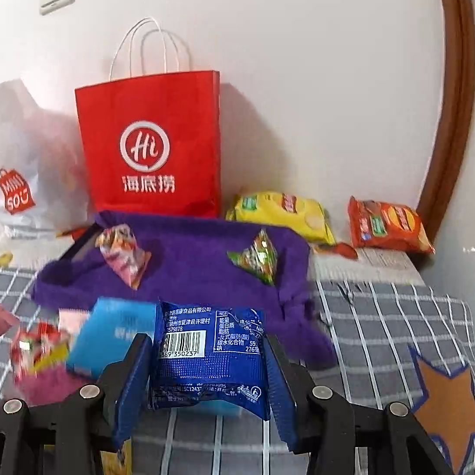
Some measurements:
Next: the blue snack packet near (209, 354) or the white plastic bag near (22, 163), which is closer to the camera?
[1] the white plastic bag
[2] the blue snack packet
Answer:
[2] the blue snack packet
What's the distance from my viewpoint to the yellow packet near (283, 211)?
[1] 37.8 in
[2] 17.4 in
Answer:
[2] 17.4 in
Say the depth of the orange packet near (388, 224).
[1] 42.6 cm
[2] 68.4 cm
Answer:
[1] 42.6 cm
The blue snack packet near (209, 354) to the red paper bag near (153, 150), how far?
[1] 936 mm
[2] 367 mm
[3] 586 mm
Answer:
[2] 367 mm
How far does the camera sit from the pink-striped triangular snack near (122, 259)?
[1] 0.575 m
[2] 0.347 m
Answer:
[2] 0.347 m
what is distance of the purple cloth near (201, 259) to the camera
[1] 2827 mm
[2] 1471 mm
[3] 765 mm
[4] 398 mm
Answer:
[4] 398 mm
